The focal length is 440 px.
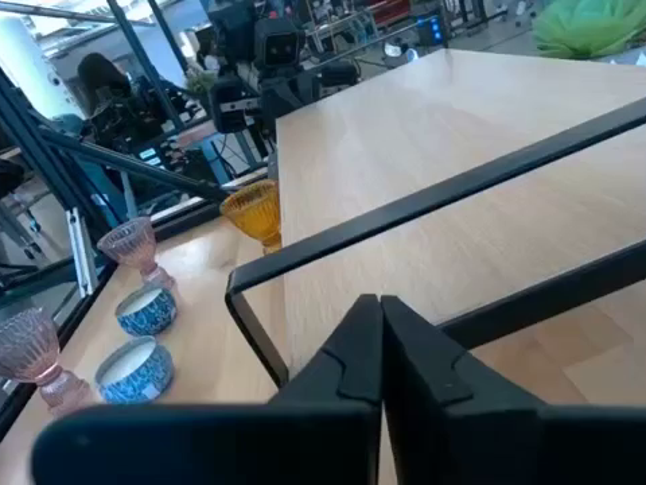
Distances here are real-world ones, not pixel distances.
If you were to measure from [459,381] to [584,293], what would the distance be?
71mm

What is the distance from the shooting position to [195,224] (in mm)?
758

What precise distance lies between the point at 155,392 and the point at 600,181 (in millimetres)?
367

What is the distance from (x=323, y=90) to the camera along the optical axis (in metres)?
0.546

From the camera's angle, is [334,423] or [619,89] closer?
[334,423]

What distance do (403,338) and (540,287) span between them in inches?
2.13

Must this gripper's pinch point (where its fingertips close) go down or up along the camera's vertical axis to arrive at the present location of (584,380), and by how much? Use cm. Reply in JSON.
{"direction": "down", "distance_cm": 6.0}

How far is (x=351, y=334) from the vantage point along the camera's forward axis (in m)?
0.081

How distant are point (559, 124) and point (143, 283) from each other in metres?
0.573

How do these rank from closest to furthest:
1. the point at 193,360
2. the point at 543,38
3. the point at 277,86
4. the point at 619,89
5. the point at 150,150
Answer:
the point at 619,89 → the point at 543,38 → the point at 193,360 → the point at 277,86 → the point at 150,150

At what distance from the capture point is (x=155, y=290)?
502 mm

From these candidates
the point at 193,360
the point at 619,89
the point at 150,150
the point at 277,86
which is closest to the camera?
the point at 619,89

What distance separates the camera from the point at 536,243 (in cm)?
12.9

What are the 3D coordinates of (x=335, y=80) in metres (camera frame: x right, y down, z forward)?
(0.016, -0.204, 0.548)

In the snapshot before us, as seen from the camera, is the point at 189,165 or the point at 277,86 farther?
the point at 189,165

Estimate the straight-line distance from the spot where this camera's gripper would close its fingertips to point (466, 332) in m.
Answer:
0.025

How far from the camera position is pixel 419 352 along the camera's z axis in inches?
2.96

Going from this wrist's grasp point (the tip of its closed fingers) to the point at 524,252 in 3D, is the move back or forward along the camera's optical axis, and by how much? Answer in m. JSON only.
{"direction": "forward", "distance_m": 0.019}

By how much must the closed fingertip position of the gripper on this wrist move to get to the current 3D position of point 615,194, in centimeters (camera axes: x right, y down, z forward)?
(7.8, -3.3, 2.5)

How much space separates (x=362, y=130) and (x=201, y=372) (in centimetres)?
25.2

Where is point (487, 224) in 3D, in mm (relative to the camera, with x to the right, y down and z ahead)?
(57, -6, 148)

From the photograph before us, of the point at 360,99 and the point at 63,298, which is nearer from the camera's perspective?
the point at 360,99

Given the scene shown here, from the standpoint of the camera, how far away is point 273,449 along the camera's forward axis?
35 millimetres

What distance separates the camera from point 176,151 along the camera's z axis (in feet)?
6.475

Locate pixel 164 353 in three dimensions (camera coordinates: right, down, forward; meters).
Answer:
(-0.143, 0.101, 0.401)

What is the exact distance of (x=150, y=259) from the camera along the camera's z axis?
55.8 cm

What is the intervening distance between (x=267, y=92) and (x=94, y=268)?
413 millimetres
